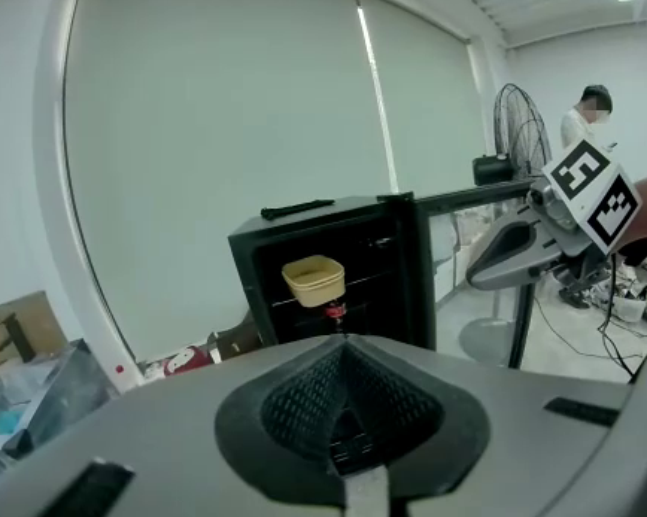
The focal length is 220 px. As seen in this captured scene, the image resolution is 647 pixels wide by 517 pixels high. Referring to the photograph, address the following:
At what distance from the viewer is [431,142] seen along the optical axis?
5.082 ft

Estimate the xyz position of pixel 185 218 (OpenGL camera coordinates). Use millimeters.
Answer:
(-646, 170, -960)

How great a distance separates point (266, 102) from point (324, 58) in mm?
495

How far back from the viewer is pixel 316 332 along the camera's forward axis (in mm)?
711

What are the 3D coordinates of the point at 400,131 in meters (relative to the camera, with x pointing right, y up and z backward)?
(0.547, 0.899, -1.386)

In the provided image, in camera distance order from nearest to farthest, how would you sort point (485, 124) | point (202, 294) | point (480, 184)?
1. point (480, 184)
2. point (202, 294)
3. point (485, 124)

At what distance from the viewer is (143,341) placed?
98.3 centimetres

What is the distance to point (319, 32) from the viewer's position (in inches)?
38.25

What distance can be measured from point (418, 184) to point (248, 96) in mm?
1310

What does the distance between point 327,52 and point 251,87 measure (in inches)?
22.00

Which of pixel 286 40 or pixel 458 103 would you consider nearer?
pixel 286 40

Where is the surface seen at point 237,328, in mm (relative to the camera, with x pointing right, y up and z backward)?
(-386, -323, -996)

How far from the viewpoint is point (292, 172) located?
1.136m

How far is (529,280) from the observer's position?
17.8 centimetres

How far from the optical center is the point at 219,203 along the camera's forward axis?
101.5 cm

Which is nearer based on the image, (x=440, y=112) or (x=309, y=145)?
(x=309, y=145)

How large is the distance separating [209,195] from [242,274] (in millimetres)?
737

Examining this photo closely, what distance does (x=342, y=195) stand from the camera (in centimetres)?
130.1

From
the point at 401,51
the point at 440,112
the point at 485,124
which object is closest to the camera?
the point at 401,51

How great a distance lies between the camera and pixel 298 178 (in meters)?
1.159

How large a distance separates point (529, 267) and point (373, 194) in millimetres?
1310

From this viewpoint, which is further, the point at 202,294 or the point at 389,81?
the point at 389,81

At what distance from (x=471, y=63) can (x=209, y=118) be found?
9.444 ft
